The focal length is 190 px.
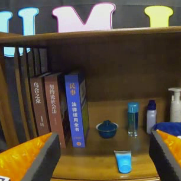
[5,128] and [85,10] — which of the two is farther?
[85,10]

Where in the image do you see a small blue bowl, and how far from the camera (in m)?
(107, 128), 0.639 m

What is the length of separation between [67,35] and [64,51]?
1.185 ft

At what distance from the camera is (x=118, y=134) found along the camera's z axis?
0.682 m

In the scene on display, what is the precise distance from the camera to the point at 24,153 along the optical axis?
0.387ft

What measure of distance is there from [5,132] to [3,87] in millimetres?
116

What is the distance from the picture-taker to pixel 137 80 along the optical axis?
695mm

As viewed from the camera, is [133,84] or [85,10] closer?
[133,84]

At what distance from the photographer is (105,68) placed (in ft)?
2.287

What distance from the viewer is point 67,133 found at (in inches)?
24.41

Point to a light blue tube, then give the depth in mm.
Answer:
[123,161], 468 mm

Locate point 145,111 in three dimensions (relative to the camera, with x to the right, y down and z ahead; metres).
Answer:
(0.205, 0.097, 0.716)

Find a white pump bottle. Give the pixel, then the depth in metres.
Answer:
(175, 105), 0.611 metres

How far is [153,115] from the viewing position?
0.626 metres

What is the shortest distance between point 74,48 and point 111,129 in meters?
0.355

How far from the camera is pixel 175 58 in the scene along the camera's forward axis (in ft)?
2.173

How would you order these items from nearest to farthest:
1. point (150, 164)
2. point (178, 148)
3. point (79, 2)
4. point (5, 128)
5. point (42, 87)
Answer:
1. point (178, 148)
2. point (5, 128)
3. point (150, 164)
4. point (42, 87)
5. point (79, 2)

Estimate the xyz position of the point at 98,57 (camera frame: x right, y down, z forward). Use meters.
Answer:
(0.031, -0.138, 0.690)

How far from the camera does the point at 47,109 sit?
564 millimetres

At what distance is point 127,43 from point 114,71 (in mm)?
125
